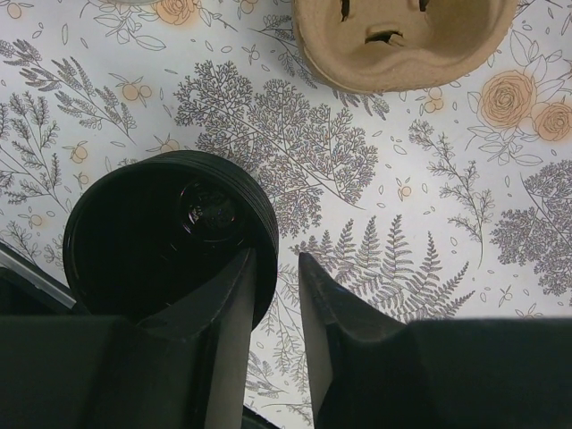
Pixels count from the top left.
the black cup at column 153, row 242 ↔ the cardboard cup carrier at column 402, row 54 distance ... 0.17m.
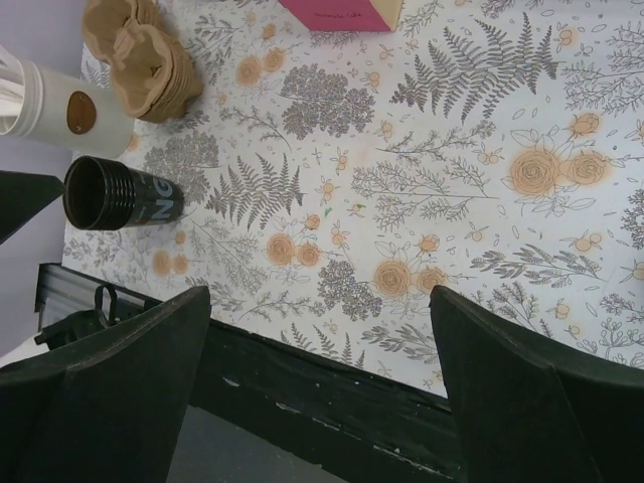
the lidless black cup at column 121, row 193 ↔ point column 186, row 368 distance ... 0.41m.
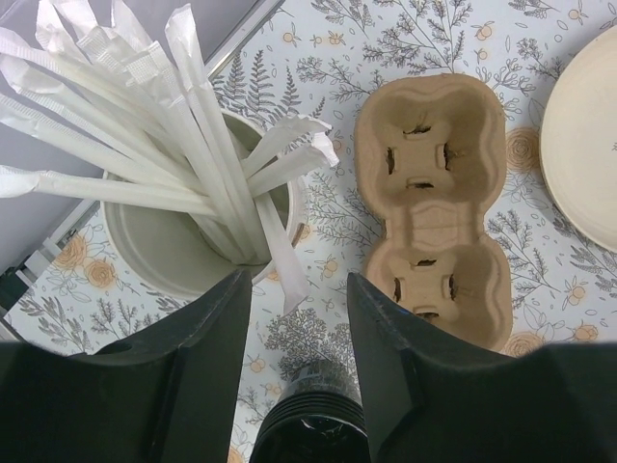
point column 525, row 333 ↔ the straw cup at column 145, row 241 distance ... 0.33m.
